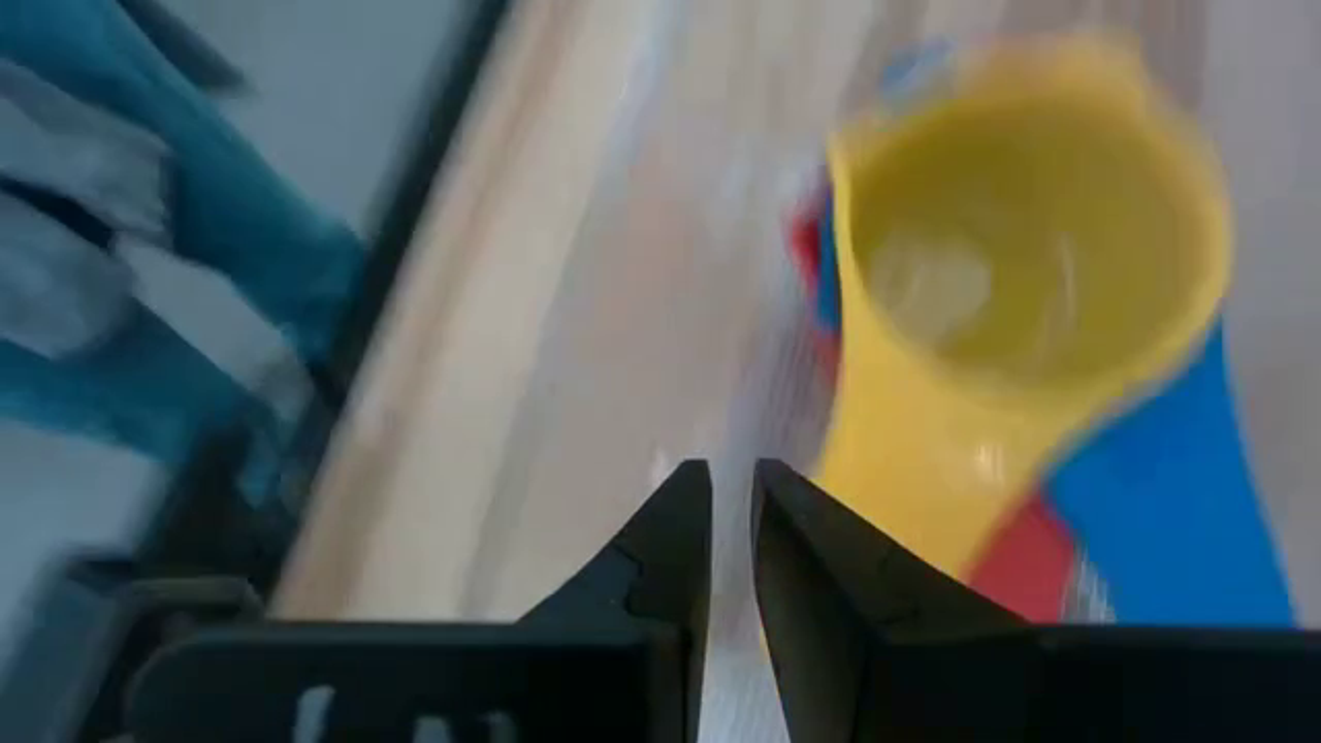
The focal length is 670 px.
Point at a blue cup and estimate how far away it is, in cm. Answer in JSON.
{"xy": [1167, 486], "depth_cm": 12.7}
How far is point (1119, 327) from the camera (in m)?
0.127
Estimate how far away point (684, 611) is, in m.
0.062
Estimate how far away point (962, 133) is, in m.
0.134
